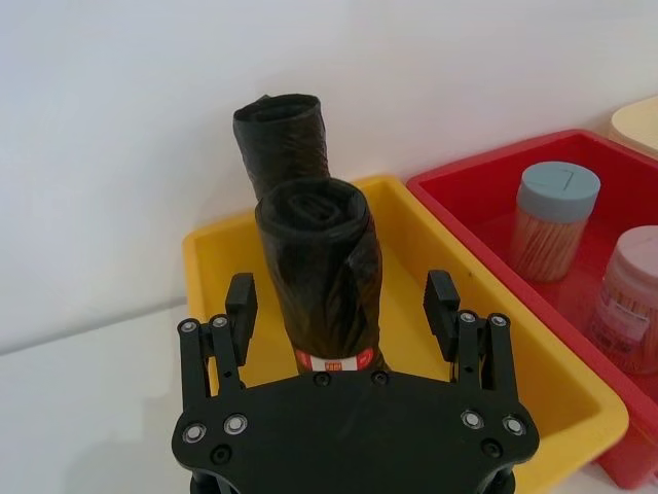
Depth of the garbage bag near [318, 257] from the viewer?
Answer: 14.1 cm.
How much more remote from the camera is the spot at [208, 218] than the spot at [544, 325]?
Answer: 13.4 cm.
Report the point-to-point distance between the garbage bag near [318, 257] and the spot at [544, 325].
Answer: 14.2 cm.
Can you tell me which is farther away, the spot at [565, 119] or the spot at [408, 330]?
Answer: The spot at [565, 119].
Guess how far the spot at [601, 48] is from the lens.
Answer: 35.1 cm.
